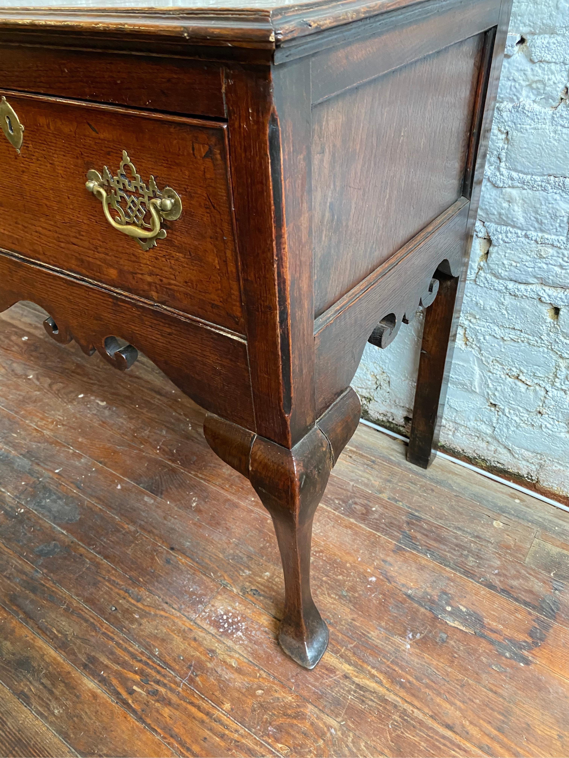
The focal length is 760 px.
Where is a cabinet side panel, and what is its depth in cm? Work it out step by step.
Position in the image: (388, 162)
Opposite edges: (315, 314), (479, 35)
Apparent size = √((479 − 315)² + (314 − 35)²) = 324 px
True size ≈ 36.5 cm
Depth = focal length × true size ÷ apparent size = 760 × 36.5 ÷ 324 = 85.6 cm
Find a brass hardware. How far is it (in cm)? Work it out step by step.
Position in the image: (134, 203)
Opposite edges: (91, 169), (165, 230)
Apparent size = √((165 − 91)² + (230 − 169)²) = 96 px
True size ≈ 10.0 cm
Depth = focal length × true size ÷ apparent size = 760 × 10.0 ÷ 96 = 79.2 cm
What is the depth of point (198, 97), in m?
0.69
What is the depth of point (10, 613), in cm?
122.3
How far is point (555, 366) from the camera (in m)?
1.25
